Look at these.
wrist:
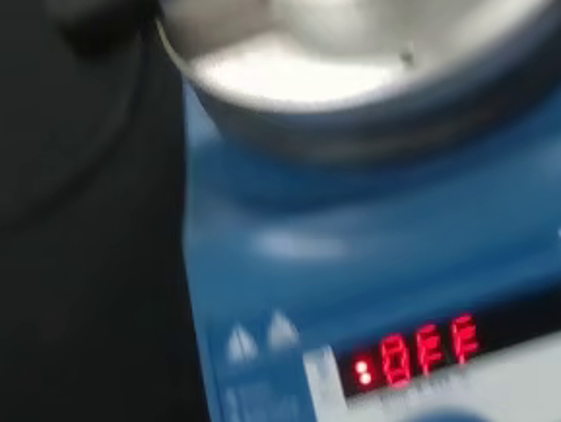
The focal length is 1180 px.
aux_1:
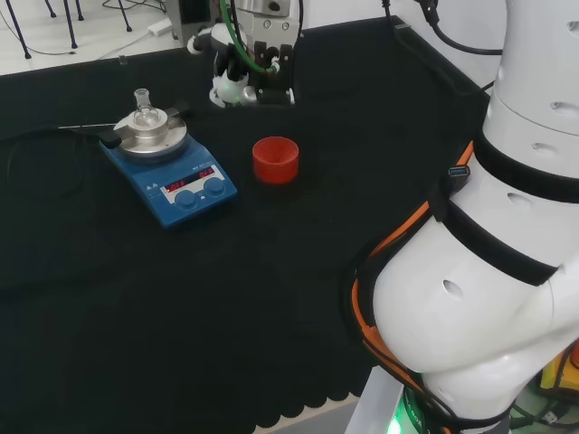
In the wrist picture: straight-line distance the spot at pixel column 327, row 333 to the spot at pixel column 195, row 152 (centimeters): 8.7
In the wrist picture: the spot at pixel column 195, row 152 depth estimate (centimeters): 38.7
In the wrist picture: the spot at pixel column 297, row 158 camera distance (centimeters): 35.6
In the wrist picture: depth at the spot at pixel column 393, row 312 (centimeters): 32.6
